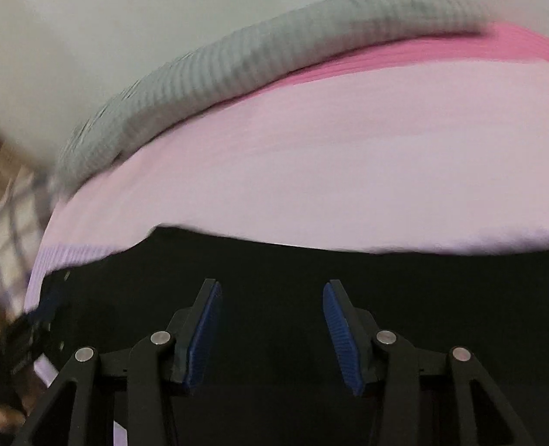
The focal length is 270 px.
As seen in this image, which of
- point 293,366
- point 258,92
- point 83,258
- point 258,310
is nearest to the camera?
point 293,366

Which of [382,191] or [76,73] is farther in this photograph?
[76,73]

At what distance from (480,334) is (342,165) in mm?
203

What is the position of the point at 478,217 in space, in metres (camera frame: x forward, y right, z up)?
(0.175, 0.171, 0.004)

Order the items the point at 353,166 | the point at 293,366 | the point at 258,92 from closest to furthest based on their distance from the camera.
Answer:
1. the point at 293,366
2. the point at 353,166
3. the point at 258,92

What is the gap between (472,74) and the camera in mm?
225

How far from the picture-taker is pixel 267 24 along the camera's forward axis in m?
0.356

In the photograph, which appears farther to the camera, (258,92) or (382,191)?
(258,92)

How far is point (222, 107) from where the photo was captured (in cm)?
42.2

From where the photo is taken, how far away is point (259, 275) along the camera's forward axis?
24.0 centimetres

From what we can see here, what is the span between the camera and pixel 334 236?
23.2cm

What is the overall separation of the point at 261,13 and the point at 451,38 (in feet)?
1.053

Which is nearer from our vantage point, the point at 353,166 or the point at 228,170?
the point at 353,166

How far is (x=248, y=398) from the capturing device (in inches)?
7.41

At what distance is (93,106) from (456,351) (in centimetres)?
79.7

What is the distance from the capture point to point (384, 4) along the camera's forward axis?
25.2cm

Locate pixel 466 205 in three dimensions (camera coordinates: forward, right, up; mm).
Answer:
(184, 164, 14)

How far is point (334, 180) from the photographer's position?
25.8 cm

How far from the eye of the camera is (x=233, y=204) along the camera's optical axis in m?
0.307

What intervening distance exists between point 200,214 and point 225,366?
0.187 m

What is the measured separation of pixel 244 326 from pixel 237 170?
19.2cm

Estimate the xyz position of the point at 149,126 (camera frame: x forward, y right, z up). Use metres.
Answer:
(0.403, -0.215, 0.166)

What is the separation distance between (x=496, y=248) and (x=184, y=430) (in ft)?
1.048
